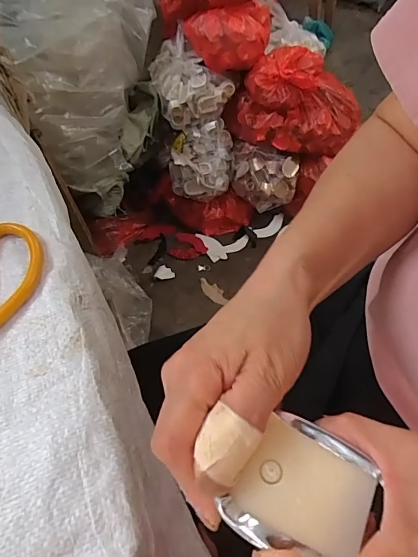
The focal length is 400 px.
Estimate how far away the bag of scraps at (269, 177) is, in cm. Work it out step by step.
Edges: (259, 147), (259, 213)
True size: about 18.9 cm
Apparent size = 213 - 147 = 66 px
Distance from the camera = focal length * true size / apparent size = 400 * 18.9 / 66 = 114.5 cm
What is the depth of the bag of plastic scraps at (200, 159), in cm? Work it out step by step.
Edges: (200, 124), (200, 200)
True size: about 21.0 cm
Apparent size = 200 - 124 = 76 px
Distance from the camera = focal length * true size / apparent size = 400 * 21.0 / 76 = 110.5 cm
